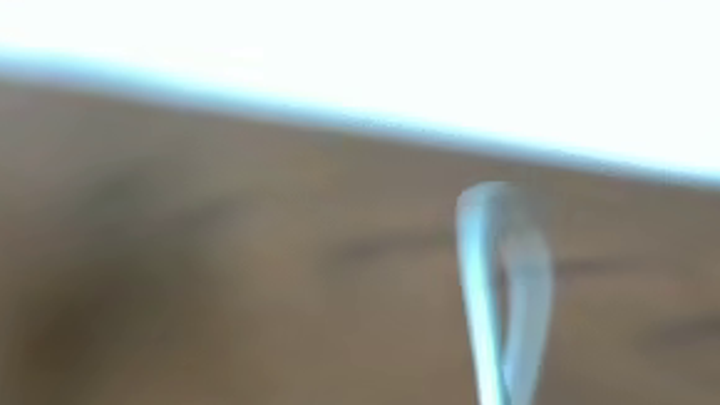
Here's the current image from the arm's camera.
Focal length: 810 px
<question>How far back from the lens is pixel column 423, row 202?</question>
<answer>The depth is 50.6 cm.</answer>
<question>What's the depth of pixel column 217, row 316 in this frame?</question>
<answer>Pixel column 217, row 316 sits about 50.8 cm away.</answer>
<question>depth check: pixel column 125, row 296 beyond pixel column 649, row 58? Write 1 for yes and 0 for no.</question>
<answer>1</answer>
<question>camera to pixel column 400, row 90 distance pls</question>
<answer>Pixel column 400, row 90 sits about 50.2 cm away.</answer>
<question>What depth would a depth sensor at the camera report for pixel column 468, row 354?</question>
<answer>43.9 cm from the camera.</answer>
<question>Give the depth of pixel column 423, row 172 relative to the camera.</question>
<answer>52.1 cm from the camera.</answer>
